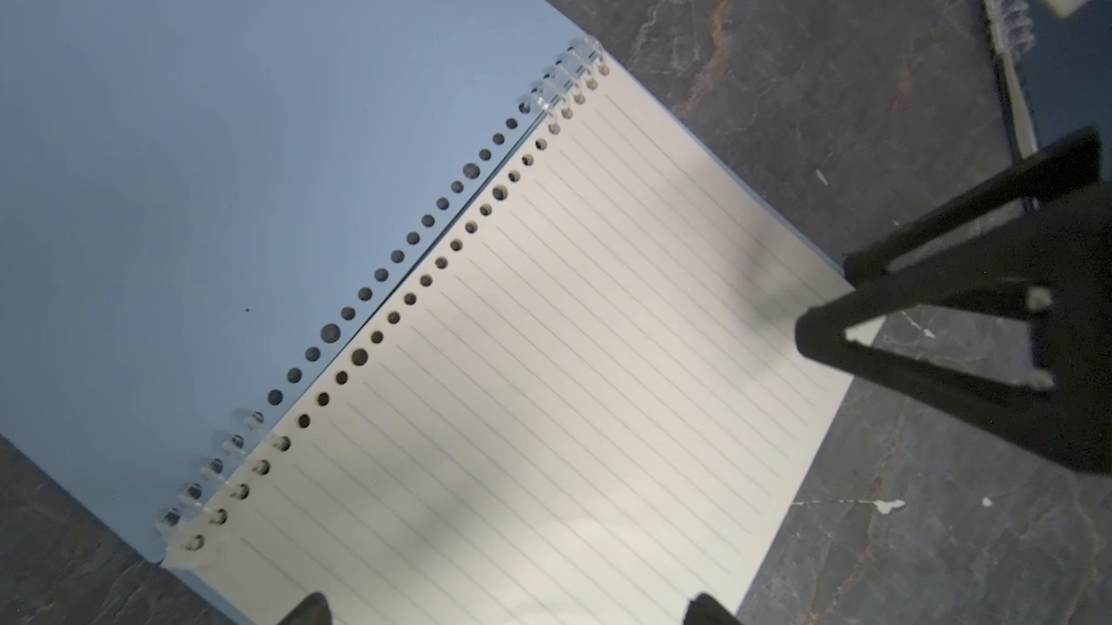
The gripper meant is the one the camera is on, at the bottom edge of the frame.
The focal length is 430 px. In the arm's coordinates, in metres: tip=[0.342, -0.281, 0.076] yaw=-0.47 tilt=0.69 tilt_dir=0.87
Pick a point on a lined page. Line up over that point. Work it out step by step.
Lined page: at (556, 439)
Where the gripper would land: (478, 548)
Gap right in the picture: about 0.031 m
Gap up in the picture: about 0.037 m
Picture right, in the arm's axes = (cos(yaw), sin(yaw)) = (cos(-0.47), sin(-0.47)) = (0.892, -0.453)
Picture up, in the arm's axes = (-sin(yaw), cos(yaw)) = (0.453, 0.892)
Move = gap right * picture right + gap up * picture up = 0.031 * (0.892, -0.453) + 0.037 * (0.453, 0.892) = (0.044, 0.019) m
New position = tip + move = (0.342, -0.281) + (0.044, 0.019) = (0.386, -0.262) m
Distance to move = sqrt(0.044^2 + 0.019^2) = 0.048 m
Lined up before moving (within 0.02 m)? 0.048 >= 0.02, so no
